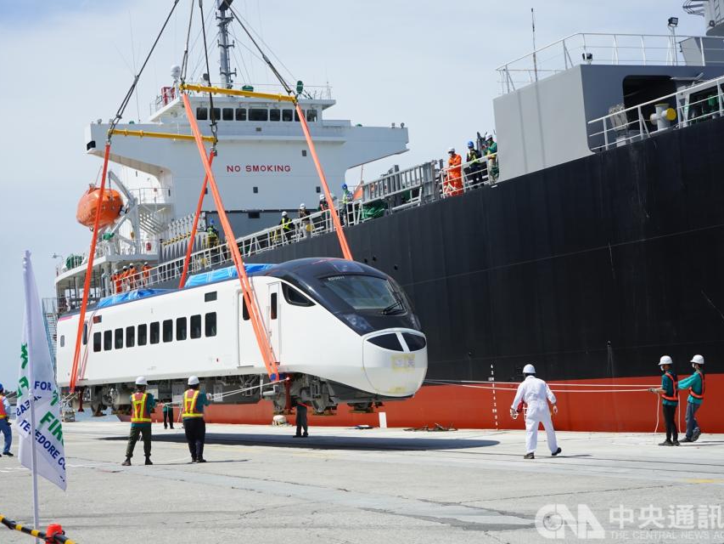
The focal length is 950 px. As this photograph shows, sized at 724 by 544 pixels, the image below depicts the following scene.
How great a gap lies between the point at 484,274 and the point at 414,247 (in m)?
2.91

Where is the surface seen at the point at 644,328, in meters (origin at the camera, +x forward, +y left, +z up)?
(17.77, -5.28, -1.05)

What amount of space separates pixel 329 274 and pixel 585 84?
710cm

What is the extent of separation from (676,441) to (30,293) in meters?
11.2

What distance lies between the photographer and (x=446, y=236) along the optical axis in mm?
23004

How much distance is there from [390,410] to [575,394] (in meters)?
6.67

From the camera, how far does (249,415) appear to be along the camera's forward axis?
3269cm

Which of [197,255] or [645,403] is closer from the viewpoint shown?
[645,403]

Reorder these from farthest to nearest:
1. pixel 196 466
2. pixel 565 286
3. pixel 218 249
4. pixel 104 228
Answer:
1. pixel 104 228
2. pixel 218 249
3. pixel 565 286
4. pixel 196 466

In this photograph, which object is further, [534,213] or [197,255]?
[197,255]

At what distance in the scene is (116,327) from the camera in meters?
25.1

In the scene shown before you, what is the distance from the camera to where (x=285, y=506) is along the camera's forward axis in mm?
10496

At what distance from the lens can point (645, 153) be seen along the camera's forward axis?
18.1 metres

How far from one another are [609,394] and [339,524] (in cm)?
1070

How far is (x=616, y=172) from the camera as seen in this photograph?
1864cm

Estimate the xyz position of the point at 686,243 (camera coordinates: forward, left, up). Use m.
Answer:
(17.16, -5.84, 0.51)

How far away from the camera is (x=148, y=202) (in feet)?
135

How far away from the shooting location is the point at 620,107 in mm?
20057

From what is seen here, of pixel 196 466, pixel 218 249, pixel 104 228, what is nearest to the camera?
pixel 196 466

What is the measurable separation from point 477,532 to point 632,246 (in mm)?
11094

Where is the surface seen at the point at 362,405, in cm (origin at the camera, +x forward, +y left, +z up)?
(1830, -2, -257)

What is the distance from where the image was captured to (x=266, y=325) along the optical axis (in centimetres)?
1897

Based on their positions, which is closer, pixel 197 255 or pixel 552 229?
pixel 552 229
